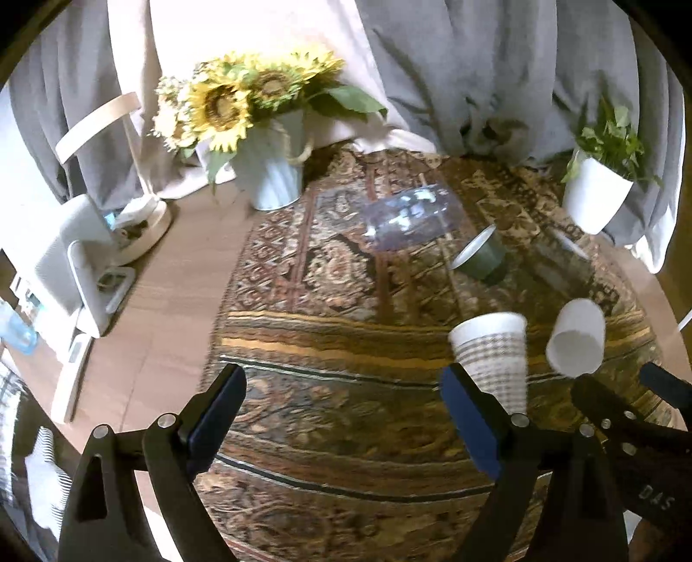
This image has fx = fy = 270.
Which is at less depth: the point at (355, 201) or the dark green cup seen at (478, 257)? the dark green cup seen at (478, 257)
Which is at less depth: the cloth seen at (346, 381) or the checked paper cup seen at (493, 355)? the checked paper cup
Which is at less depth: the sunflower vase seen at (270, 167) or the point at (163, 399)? the point at (163, 399)
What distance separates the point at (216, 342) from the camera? 271 millimeters
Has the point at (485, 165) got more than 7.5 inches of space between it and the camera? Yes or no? yes
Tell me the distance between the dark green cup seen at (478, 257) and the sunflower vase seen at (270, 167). 308 millimeters
